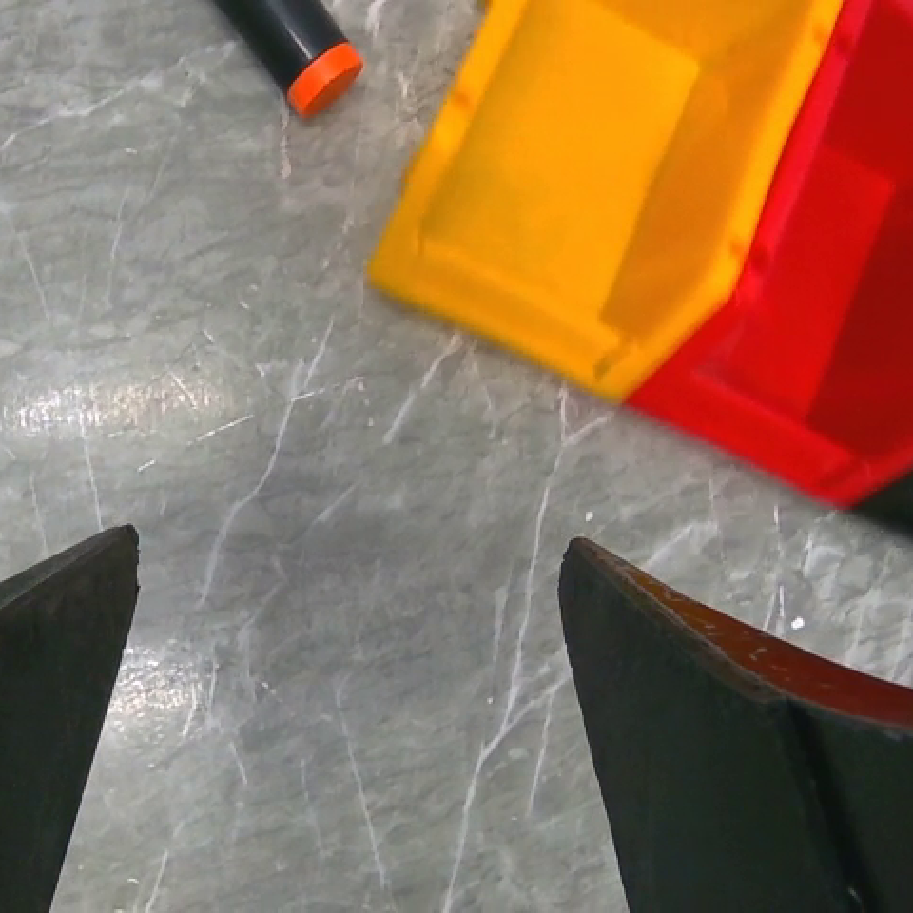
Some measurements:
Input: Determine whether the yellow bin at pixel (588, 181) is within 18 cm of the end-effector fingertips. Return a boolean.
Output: False
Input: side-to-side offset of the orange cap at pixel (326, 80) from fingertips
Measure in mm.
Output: 16 to the left
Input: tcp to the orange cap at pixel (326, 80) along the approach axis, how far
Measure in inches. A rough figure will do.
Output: 8
